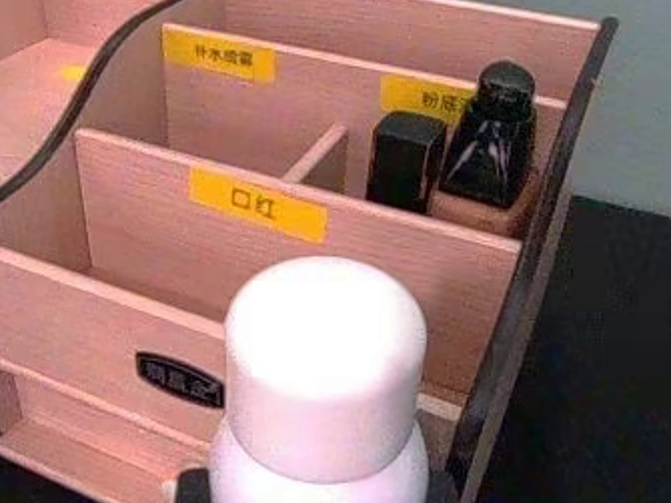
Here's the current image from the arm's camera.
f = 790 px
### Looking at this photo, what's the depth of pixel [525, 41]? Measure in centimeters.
The camera is 30.9 centimeters from pixel [525, 41].

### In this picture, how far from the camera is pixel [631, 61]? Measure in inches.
I'd estimate 16.7 inches.

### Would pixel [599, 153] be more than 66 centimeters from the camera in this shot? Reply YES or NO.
NO

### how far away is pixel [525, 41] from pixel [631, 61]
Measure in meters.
Somewhere around 0.142 meters.

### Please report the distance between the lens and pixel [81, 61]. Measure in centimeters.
The camera is 38.1 centimeters from pixel [81, 61].

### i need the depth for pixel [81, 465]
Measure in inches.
About 10.8 inches.

